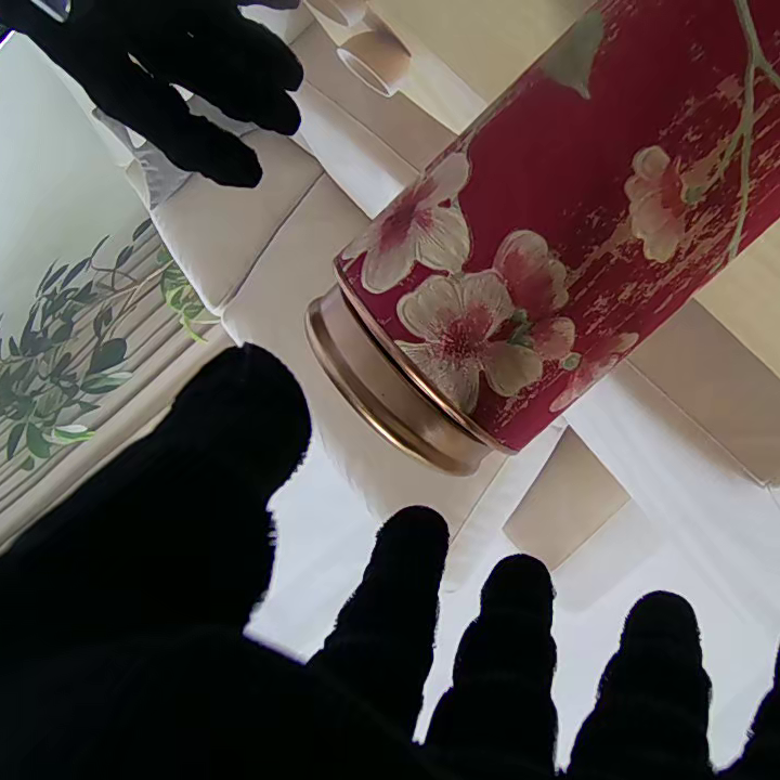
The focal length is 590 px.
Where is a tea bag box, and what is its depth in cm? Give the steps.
Pixel: (592, 207)
Edge pixels: (507, 87), (694, 292)
Size in the image = √((694 - 507)² + (292 - 87)²) = 277 px
Physical size ≈ 9.2 cm
Distance = focal length × physical size / size in the image = 590 × 9.2 / 277 = 19.6 cm
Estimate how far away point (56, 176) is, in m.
0.869
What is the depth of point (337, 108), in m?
0.701
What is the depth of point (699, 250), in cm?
19.0
